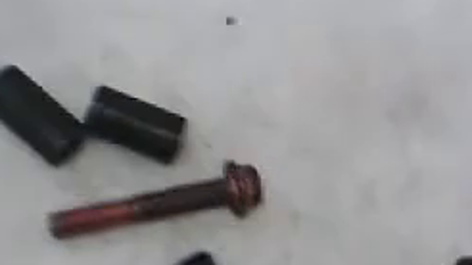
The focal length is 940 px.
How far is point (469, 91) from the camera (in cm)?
40.0
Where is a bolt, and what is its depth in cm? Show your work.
Pixel: (238, 192)
Edges: (53, 213), (262, 186)
Apparent size = sqrt((262 - 53)^2 + (213 - 186)^2) = 211 px
Real size: about 7.2 cm
Depth = focal length * real size / apparent size = 940 * 7.2 / 211 = 32.1 cm
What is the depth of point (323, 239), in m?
0.351
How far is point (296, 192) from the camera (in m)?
0.355
